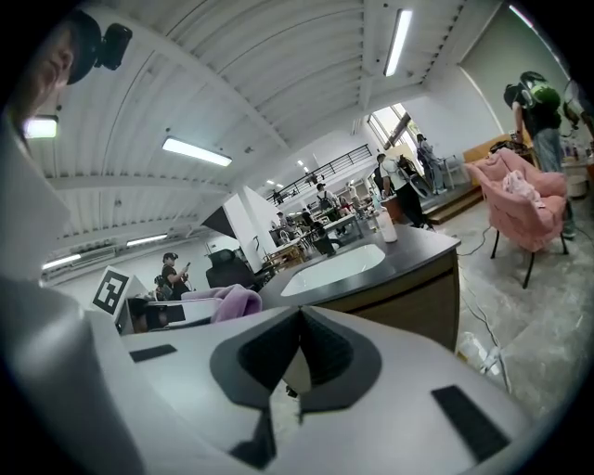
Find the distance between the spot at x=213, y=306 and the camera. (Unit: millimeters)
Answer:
153
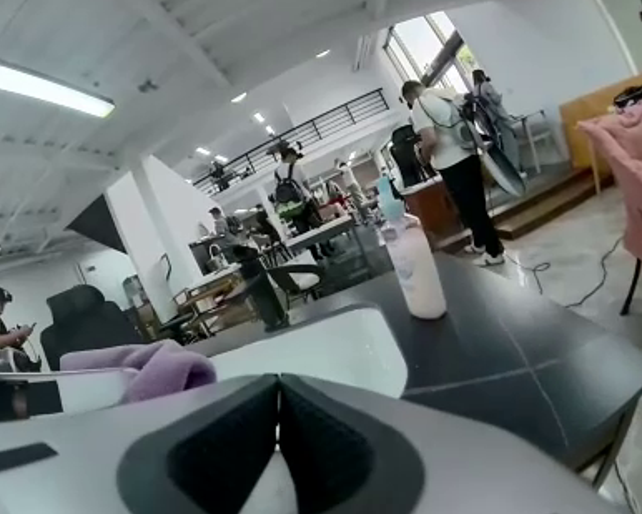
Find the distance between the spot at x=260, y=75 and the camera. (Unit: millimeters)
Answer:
2434
